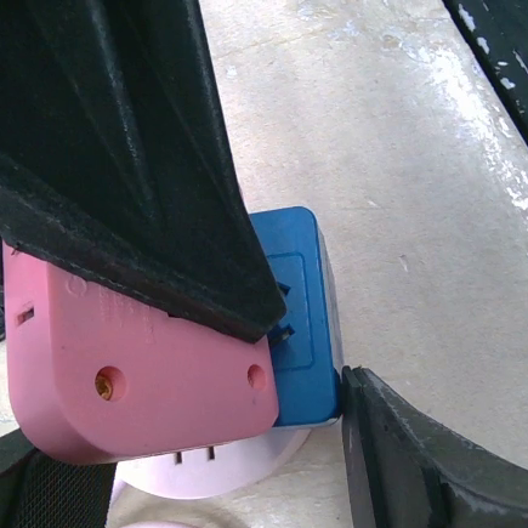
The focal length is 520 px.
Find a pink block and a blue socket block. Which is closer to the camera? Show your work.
Pink block: pixel (181, 376), depth ≈ 9.8 cm
Blue socket block: pixel (306, 355), depth ≈ 13.1 cm
Compare the depths: 9.8 < 13.1
Closer: pink block
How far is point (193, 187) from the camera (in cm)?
10.2
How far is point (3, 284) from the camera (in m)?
0.094
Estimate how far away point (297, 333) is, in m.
0.133
